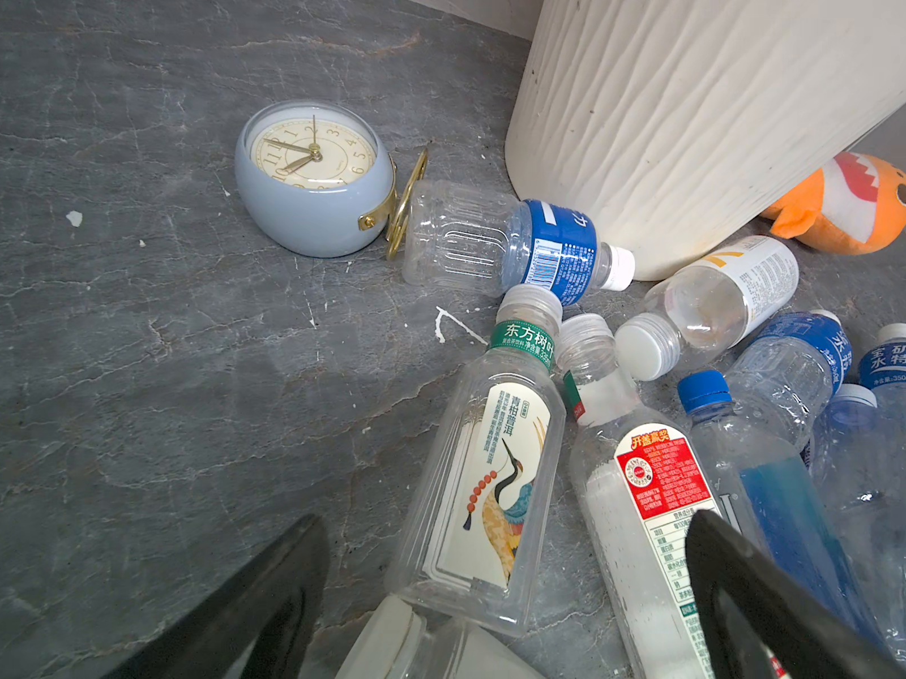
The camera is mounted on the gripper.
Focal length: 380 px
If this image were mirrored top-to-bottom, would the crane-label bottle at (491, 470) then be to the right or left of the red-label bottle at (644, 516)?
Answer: Left.
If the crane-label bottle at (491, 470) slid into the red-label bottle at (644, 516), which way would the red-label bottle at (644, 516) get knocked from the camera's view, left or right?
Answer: Right.
